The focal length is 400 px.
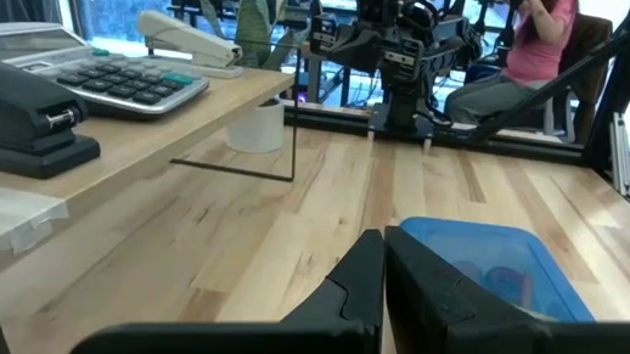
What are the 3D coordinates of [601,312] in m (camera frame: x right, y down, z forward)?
(0.268, 0.127, 0.346)

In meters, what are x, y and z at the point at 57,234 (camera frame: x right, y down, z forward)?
(-0.256, 0.057, 0.412)

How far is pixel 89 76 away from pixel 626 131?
773 mm

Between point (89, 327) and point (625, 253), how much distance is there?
551mm

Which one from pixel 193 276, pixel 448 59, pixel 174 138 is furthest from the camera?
pixel 448 59

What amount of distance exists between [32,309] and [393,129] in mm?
583

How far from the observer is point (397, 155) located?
68.0 centimetres

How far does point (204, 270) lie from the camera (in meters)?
0.376

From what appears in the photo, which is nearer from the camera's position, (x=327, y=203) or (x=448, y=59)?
(x=327, y=203)

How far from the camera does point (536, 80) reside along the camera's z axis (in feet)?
6.144

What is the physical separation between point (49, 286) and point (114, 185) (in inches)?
7.56

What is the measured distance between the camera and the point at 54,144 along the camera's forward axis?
209 mm

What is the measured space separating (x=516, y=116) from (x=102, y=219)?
2.194 ft

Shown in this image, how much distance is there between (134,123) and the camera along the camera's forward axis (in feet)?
0.938

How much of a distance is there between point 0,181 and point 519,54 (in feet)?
7.157

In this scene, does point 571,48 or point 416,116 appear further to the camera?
point 571,48

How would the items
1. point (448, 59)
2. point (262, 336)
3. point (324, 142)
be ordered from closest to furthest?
point (262, 336), point (324, 142), point (448, 59)

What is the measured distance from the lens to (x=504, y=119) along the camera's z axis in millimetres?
712

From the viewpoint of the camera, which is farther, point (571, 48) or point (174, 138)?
point (571, 48)

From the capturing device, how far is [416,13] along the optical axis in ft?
2.016

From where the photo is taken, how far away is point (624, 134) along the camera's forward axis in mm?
627

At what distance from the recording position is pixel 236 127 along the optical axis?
2.054 ft

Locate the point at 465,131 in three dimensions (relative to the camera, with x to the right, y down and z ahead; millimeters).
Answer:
(291, -87, 741)
